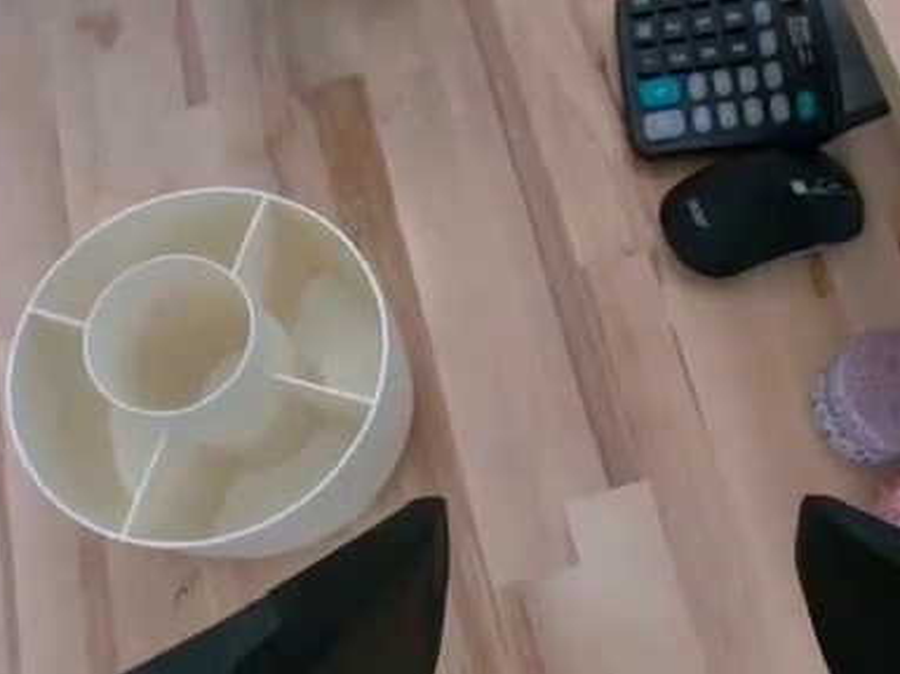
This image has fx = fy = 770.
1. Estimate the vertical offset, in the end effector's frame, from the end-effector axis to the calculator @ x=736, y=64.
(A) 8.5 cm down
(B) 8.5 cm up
(B)
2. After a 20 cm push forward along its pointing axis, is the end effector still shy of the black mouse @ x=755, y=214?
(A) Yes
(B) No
(A)
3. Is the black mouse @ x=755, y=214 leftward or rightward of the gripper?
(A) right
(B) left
(A)
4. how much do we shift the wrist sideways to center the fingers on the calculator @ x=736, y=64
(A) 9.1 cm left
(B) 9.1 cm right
(B)
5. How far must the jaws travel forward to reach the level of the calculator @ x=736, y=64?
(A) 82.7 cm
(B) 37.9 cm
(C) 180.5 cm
(B)
